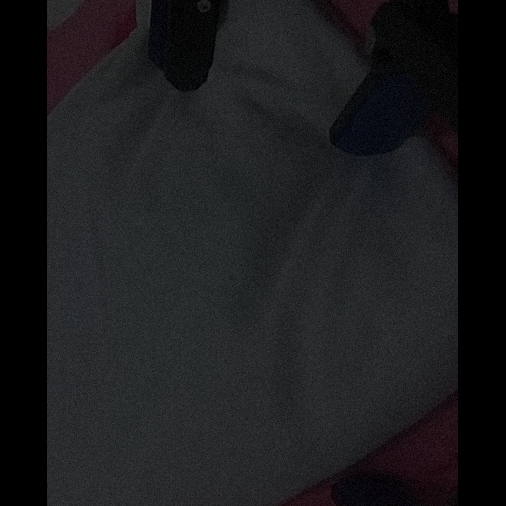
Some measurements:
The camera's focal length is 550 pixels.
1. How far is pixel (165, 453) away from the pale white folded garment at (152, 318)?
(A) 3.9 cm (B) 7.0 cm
A
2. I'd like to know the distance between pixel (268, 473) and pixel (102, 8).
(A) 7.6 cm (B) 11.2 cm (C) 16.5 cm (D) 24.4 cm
D
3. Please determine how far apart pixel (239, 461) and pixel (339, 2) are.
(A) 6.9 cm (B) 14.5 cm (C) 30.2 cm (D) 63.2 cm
B
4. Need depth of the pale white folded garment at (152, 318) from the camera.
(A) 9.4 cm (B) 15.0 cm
B
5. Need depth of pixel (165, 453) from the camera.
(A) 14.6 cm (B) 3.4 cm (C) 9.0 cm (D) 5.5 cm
A
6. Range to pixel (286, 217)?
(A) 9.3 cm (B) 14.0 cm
B
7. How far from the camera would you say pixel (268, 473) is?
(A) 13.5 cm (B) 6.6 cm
A
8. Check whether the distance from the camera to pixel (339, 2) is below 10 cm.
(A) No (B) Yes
A
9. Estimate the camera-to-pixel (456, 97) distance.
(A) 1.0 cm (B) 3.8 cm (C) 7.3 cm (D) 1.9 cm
C
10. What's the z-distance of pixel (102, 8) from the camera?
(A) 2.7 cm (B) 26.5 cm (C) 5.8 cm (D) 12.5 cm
B
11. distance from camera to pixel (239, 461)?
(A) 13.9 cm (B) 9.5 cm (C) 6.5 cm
A
